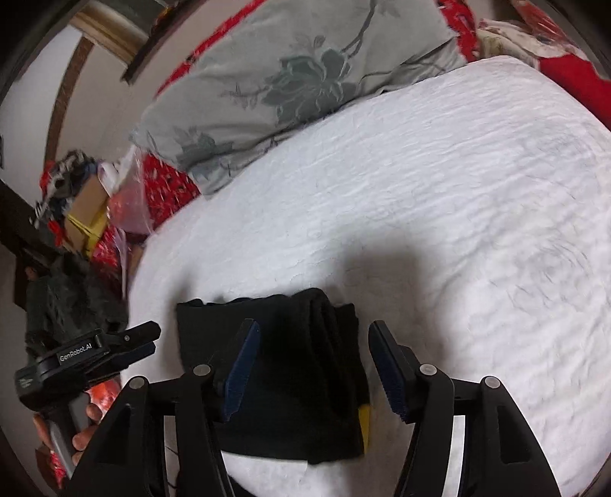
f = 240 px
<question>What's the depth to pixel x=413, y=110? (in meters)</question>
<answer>Around 0.241 meters.</answer>
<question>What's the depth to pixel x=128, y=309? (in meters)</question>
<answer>Around 0.558 meters.</answer>
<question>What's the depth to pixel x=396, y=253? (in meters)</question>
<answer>Around 0.182 meters.</answer>
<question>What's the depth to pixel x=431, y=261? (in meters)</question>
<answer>Around 0.163 meters.</answer>
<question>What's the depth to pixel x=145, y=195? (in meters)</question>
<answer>Around 0.586 meters.</answer>
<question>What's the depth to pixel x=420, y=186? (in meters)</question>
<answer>Around 0.193 meters.</answer>
